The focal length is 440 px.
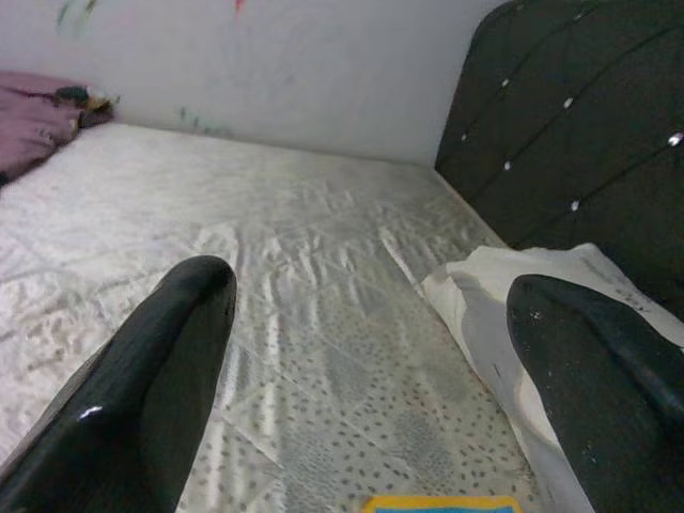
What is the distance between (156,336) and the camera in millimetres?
68

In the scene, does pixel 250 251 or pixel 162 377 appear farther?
pixel 250 251

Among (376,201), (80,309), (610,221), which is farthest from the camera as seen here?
(376,201)

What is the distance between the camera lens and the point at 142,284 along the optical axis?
26.91 inches

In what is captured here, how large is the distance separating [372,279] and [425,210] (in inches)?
16.65

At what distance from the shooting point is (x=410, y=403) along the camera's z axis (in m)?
0.584

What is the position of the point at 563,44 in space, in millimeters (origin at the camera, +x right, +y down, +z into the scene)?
(479, -463, 947)

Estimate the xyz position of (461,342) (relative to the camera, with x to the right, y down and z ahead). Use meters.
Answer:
(0.180, 0.134, 0.673)

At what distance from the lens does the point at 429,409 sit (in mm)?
583

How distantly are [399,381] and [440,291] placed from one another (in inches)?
7.85

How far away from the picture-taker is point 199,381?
0.268ft

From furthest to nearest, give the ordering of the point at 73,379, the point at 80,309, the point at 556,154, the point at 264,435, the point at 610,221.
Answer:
the point at 556,154 > the point at 610,221 > the point at 80,309 > the point at 264,435 > the point at 73,379

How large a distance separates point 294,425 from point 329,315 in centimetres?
22.4

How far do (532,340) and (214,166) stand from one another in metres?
1.168

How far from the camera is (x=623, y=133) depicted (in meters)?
0.782

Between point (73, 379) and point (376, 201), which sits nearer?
point (73, 379)

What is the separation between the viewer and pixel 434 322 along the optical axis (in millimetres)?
758

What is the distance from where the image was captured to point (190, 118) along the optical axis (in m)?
1.353

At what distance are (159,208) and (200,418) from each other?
90.7 centimetres

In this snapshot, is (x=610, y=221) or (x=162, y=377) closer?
(x=162, y=377)

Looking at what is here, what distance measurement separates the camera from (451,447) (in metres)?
0.539

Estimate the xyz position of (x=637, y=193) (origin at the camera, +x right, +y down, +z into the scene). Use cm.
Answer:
(50.4, -10.7, 74.6)

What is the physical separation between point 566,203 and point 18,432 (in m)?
0.955
